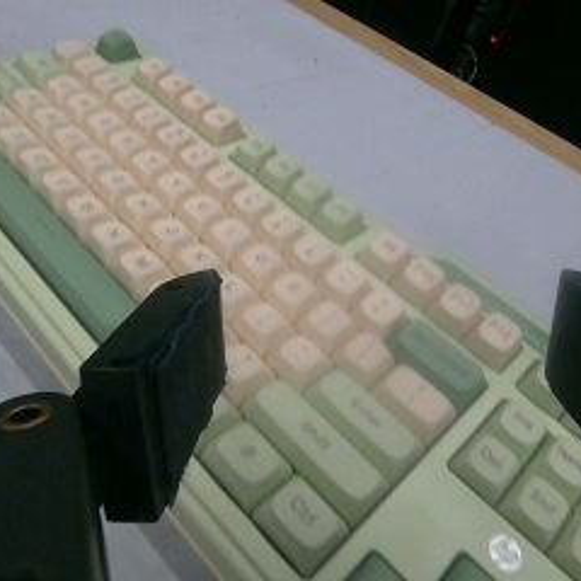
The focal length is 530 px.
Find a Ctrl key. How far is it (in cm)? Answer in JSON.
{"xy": [298, 519], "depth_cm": 14.4}
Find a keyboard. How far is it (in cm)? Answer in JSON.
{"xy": [393, 463], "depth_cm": 16.2}
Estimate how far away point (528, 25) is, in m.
1.642
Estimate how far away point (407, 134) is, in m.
0.386
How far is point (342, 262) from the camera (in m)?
0.213
